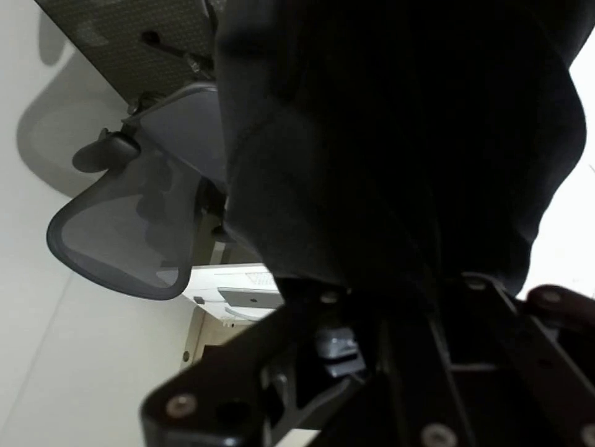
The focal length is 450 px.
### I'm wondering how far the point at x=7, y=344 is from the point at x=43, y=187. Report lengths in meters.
0.57 meters

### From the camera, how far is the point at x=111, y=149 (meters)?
1.39 meters

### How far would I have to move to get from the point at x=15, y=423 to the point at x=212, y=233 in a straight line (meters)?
0.91 meters

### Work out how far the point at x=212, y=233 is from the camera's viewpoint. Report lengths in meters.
1.83 meters

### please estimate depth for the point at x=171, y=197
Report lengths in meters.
1.75 meters

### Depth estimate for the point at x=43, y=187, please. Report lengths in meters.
1.78 meters

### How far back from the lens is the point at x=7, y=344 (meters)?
1.60 meters

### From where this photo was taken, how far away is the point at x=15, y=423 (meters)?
1.60 meters

